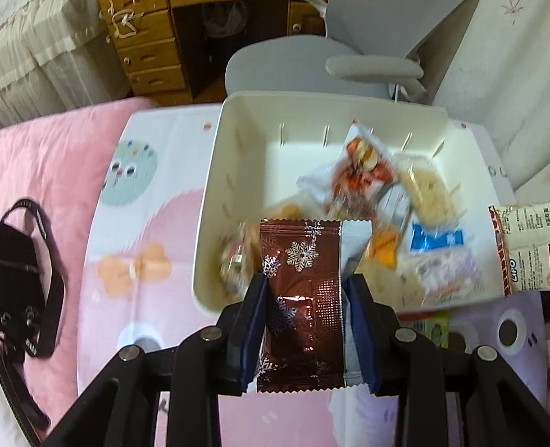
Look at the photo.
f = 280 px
| point <488, 310> rearward offset from point <180, 396> | 21.7 centimetres |
| direct distance the brown snowflake packet @ <300, 294>–the white bin @ <210, 222> | 16.9 centimetres |
| dist point <488, 310> to point <179, 207> | 42.8 centimetres |
| distant one of point <434, 41>, the brown snowflake packet @ <300, 294> | point <434, 41> |
| Euclidean distance point <210, 232> to point <434, 41> | 68.6 centimetres |
| depth of the white bin @ <210, 222> | 26.0 centimetres |
| range to point <158, 146> | 38.6 centimetres |
